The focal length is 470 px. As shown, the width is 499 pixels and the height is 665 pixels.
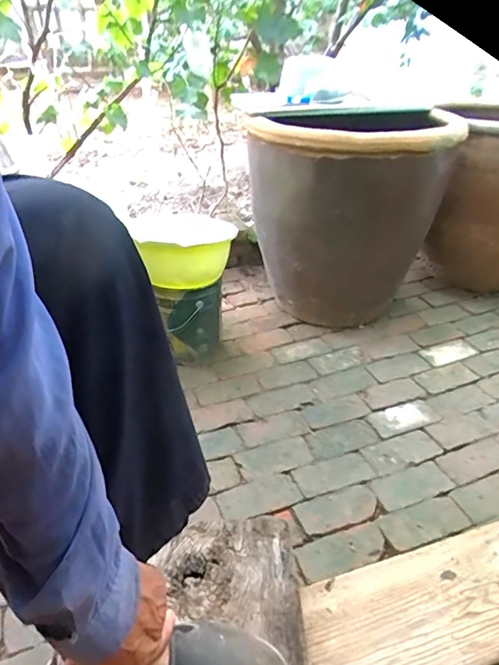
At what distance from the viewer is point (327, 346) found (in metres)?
2.000

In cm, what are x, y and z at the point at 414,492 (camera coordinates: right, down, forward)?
(49.2, 47.8, 141.4)

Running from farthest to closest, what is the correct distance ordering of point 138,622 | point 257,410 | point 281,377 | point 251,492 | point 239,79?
point 239,79, point 281,377, point 257,410, point 251,492, point 138,622

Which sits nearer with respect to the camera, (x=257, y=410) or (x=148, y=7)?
(x=257, y=410)

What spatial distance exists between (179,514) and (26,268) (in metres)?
0.306

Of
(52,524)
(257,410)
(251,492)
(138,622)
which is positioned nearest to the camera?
(52,524)

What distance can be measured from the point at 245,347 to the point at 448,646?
157.1cm

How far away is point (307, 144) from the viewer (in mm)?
1490

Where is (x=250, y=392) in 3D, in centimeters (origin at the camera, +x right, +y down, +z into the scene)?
(0.4, 22.3, 177.5)

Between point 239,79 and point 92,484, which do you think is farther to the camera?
point 239,79

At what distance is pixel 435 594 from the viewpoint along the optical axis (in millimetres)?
640

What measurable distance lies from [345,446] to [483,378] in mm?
827

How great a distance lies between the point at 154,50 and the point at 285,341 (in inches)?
65.97

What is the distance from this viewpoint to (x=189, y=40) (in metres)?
2.135

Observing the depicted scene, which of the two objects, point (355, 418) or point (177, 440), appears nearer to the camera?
point (177, 440)

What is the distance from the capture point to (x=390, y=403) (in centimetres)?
175.8

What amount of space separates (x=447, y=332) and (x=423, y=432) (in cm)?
79.7

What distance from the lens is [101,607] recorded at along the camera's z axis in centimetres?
37.8

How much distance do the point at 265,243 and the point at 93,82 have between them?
4.424 feet

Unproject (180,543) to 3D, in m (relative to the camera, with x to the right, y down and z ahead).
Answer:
(-0.094, 0.288, 0.648)

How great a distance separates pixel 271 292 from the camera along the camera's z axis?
2.307 meters

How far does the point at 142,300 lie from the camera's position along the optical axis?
399mm

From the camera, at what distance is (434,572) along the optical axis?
0.660 metres
